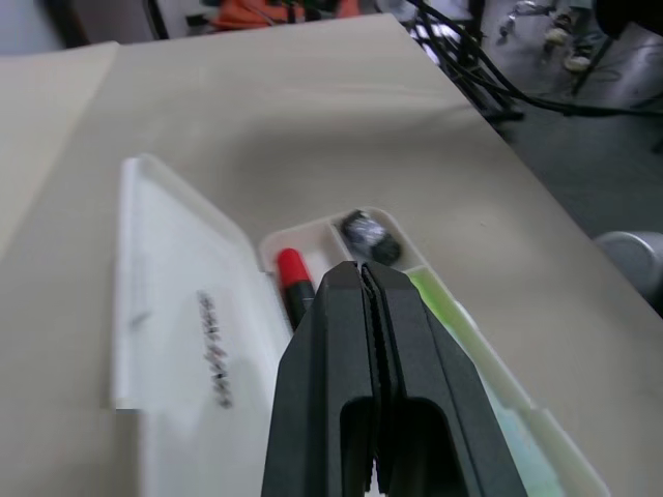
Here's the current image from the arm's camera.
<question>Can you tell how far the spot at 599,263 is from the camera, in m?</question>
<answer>0.219 m</answer>
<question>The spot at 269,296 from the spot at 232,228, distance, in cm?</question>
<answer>5.1 cm</answer>
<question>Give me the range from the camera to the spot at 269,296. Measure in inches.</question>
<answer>8.2 in</answer>
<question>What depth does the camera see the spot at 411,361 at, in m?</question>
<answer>0.065 m</answer>
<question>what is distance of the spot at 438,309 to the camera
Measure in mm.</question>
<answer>198 mm</answer>
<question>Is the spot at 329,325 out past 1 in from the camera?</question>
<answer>yes</answer>
